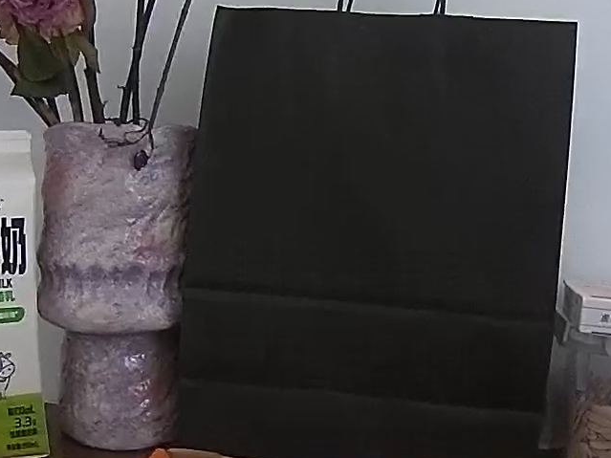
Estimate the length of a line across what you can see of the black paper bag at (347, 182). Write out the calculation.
Actual size: about 25.1 cm
Edges: (195, 169), (563, 201)
Size in the image = sqrt((563 - 195)^2 + (201 - 169)^2) = 369 px
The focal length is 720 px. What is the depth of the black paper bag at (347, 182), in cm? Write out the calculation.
Distance from the camera = focal length * actual size / size in the image = 720 * 25.1 / 369 = 49.0 cm
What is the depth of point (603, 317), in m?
0.413
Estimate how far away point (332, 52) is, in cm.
45.8
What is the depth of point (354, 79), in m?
0.460
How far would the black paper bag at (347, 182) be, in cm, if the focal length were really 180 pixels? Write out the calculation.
Distance from the camera = focal length * actual size / size in the image = 180 * 25.1 / 369 = 12.2 cm
